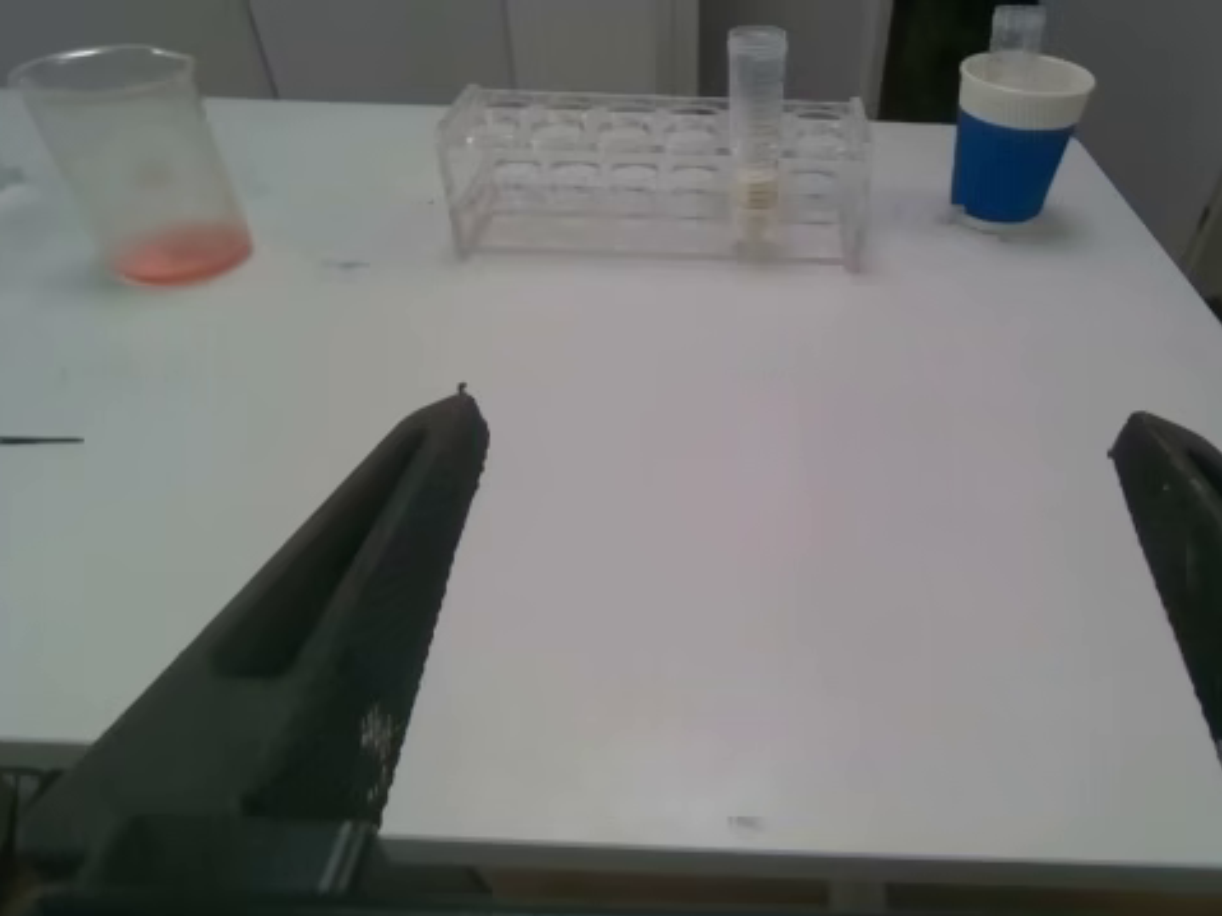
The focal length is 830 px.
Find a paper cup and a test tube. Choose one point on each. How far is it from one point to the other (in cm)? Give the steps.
Paper cup: pixel (1024, 100), depth ~ 46.7 cm
Test tube: pixel (756, 42), depth ~ 43.2 cm
Gap across the image ~ 15.4 cm
Depth gap = 46.7 - 43.2 = 3.5 cm
Total distance = sqrt(gap across the image**2 + depth gap**2) = sqrt(15.4**2 + 3.5**2) = 15.8 cm
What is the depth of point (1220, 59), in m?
1.380
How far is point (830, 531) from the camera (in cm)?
33.0
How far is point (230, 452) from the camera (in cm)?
35.4
